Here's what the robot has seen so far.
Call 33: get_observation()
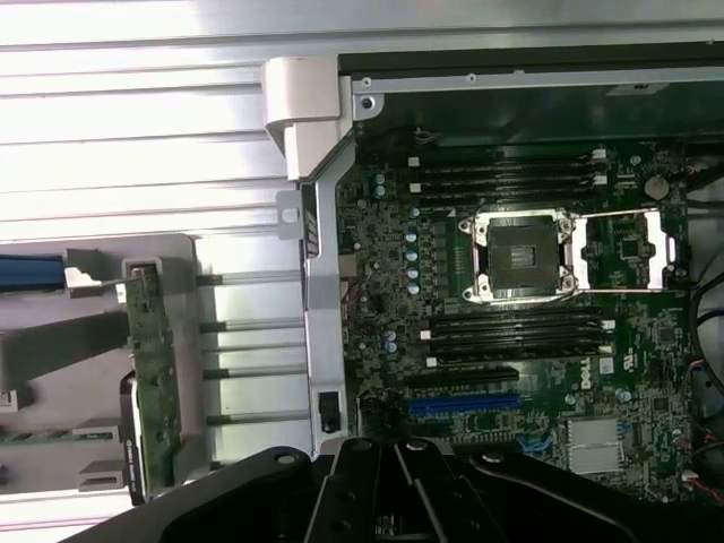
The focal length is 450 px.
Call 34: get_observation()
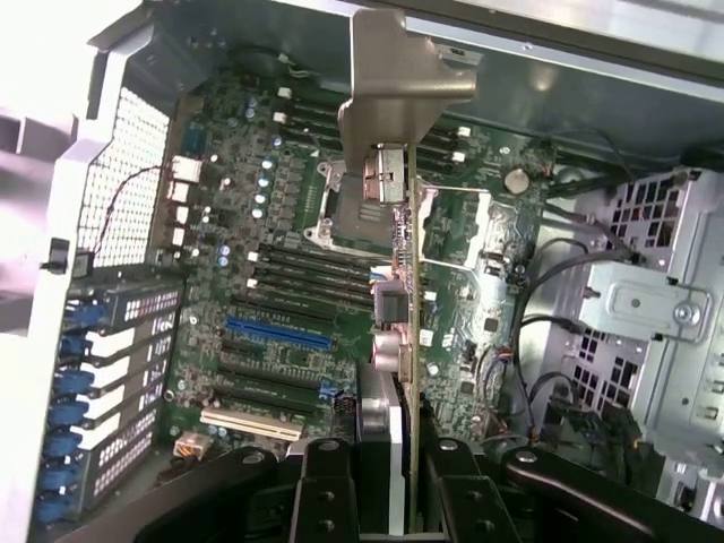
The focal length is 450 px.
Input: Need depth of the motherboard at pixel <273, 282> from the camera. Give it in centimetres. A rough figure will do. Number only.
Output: 38
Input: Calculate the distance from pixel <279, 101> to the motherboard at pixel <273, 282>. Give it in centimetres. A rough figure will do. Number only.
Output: 15
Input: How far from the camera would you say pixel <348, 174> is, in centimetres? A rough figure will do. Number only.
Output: 37
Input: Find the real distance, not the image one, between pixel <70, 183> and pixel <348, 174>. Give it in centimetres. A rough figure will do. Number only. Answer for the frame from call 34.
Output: 20
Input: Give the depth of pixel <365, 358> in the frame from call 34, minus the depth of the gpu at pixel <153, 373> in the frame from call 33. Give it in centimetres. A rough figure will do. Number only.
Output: 7
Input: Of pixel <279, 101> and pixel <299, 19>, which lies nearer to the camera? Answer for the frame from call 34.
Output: pixel <299, 19>
